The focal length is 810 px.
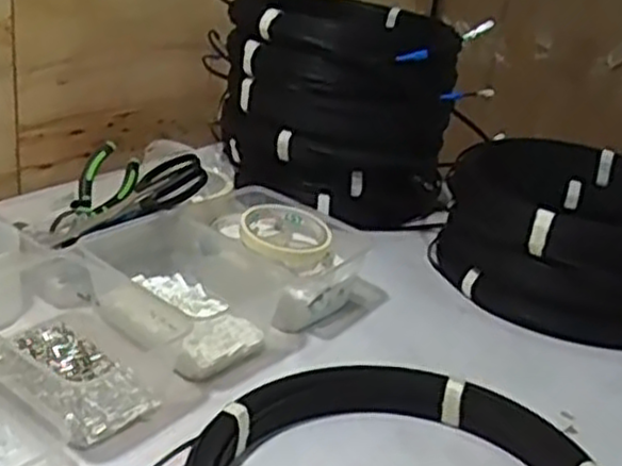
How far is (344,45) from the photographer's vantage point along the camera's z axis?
0.855m

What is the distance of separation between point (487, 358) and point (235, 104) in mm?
418

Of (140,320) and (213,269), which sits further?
(213,269)

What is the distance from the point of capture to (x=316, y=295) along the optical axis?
29.19 inches

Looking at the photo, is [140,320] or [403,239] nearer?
[140,320]

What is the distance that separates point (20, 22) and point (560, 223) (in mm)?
696

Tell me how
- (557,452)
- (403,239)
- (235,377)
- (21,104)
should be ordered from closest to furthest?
(557,452) → (235,377) → (403,239) → (21,104)

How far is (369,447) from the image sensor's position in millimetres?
607

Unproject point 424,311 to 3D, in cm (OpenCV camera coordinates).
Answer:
(11.2, 7.7, 80.7)

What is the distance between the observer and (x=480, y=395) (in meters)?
0.623

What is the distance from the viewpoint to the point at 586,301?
0.746m

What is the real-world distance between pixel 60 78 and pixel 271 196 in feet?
1.328

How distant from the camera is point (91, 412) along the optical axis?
0.603 metres

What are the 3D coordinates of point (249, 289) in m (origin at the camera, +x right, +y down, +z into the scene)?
(-0.059, 0.055, 0.775)

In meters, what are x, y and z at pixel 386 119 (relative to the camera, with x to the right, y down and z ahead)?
(0.082, -0.124, 0.881)

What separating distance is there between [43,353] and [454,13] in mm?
1228

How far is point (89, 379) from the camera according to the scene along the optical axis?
63.7cm

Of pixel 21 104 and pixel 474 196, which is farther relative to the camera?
pixel 21 104

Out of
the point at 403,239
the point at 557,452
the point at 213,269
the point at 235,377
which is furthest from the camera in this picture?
the point at 403,239

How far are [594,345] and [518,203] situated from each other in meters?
0.153

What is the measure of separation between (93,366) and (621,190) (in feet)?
2.021

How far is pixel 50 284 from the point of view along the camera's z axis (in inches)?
29.29

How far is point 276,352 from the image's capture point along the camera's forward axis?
28.41 inches
